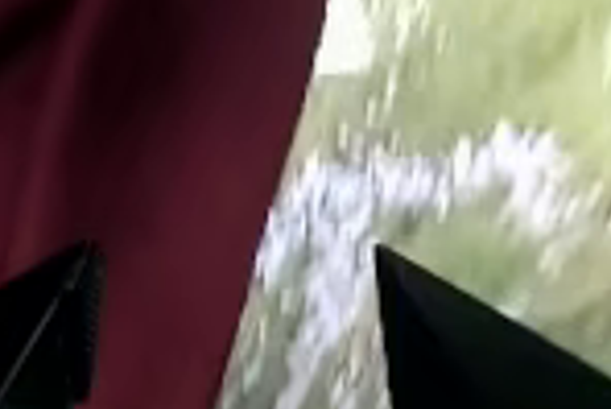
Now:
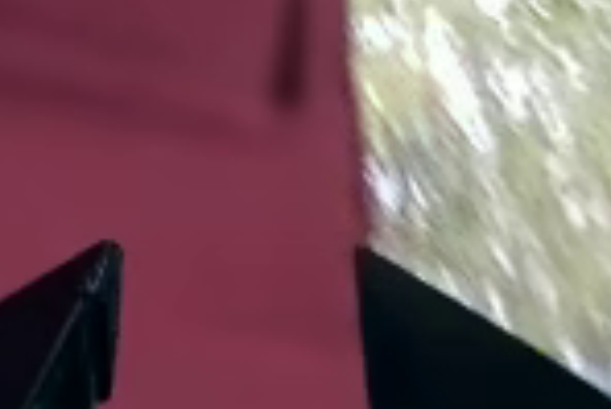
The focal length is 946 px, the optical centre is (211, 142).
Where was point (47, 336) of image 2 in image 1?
on the gripper
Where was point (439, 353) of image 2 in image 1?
on the gripper
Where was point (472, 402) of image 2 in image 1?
on the gripper
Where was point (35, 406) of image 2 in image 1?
on the gripper
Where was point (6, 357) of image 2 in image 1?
on the gripper
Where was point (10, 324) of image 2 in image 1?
on the gripper
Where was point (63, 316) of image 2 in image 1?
on the gripper
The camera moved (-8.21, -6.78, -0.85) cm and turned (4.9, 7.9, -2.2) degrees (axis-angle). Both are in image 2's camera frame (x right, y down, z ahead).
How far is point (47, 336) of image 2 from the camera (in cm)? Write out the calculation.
Match in image 1: it moves with the camera, so can't triangulate
Estimated depth ≈ 15.7 cm
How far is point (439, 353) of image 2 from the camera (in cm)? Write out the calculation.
Match in image 1: it moves with the camera, so can't triangulate
Estimated depth ≈ 15.1 cm
